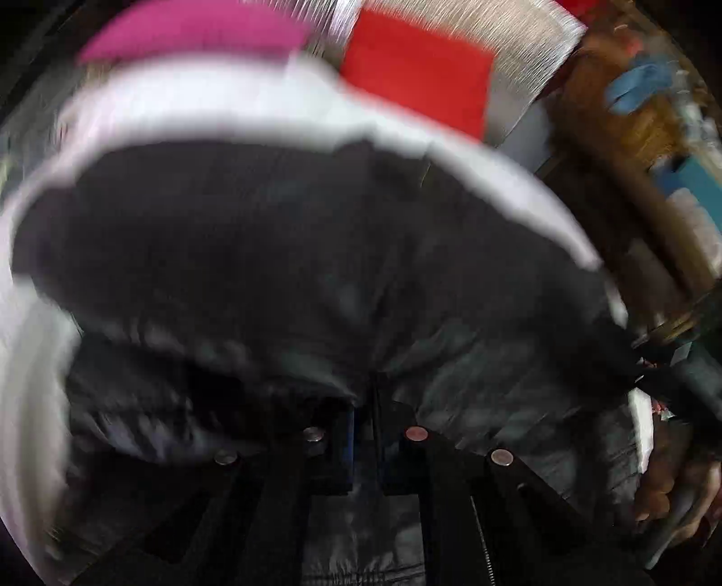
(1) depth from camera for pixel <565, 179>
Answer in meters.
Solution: It's about 0.755 m away.
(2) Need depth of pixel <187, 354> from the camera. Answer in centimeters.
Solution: It's about 11.9 cm away.
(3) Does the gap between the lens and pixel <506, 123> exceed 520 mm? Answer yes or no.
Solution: Yes
